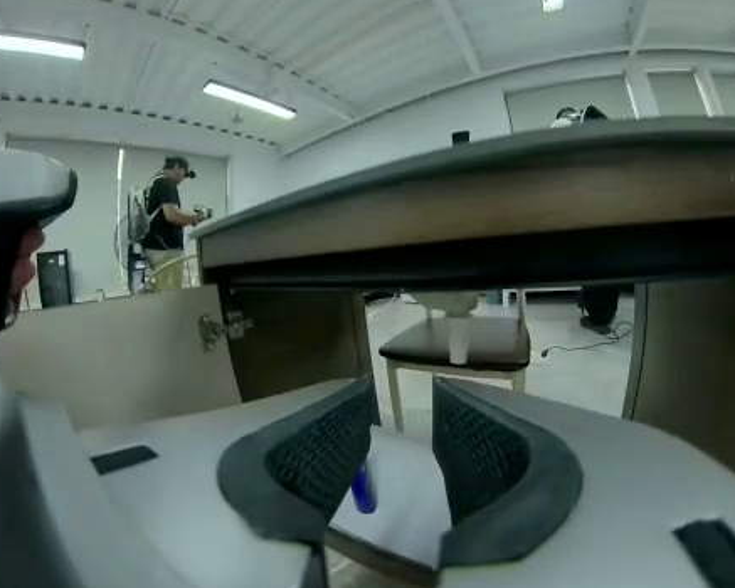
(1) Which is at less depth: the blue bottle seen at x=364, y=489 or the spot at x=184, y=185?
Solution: blue bottle seen at x=364, y=489
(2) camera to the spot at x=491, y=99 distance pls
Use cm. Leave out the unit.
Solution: 220.9
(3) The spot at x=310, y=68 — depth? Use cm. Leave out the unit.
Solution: 218.3
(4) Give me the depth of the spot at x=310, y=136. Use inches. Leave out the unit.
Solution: 148.7
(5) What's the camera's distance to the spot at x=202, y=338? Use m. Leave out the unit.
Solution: 0.379
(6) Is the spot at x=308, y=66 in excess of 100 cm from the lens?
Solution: yes
